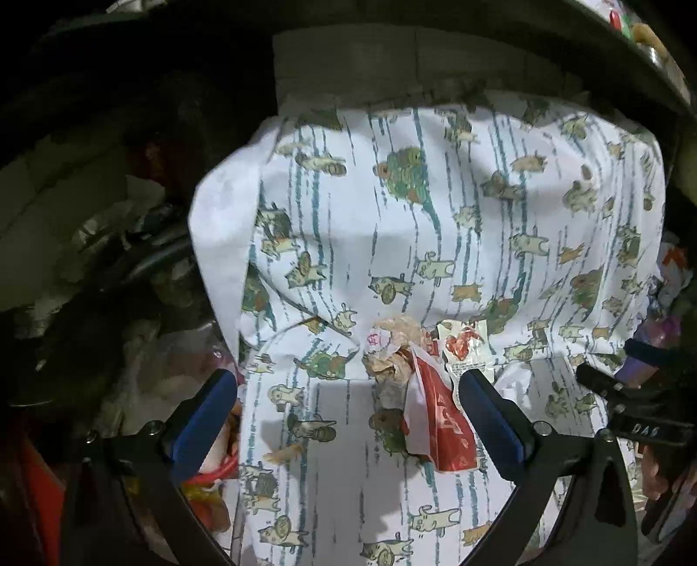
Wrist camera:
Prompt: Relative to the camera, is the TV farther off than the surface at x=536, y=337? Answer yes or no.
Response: I don't see the TV anywhere in the frame.

